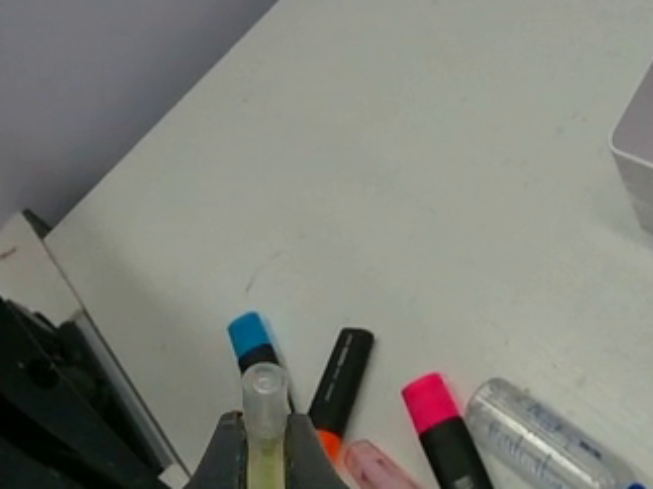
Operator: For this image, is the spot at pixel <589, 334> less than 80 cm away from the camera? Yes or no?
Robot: Yes
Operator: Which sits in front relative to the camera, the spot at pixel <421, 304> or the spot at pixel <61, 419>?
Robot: The spot at pixel <61, 419>
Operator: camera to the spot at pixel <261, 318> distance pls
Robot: 56.9 cm
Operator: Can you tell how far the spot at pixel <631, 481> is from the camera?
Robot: 36.9 cm
